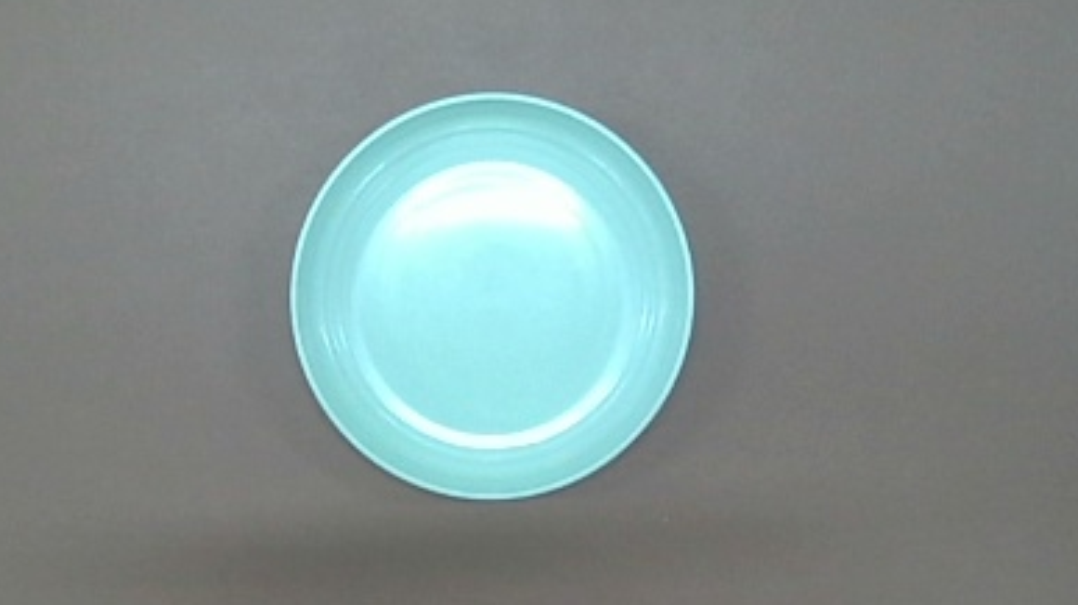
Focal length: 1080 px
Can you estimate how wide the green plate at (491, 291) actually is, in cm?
I'd estimate 19.8 cm.
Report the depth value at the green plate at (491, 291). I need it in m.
Close to 0.550 m.
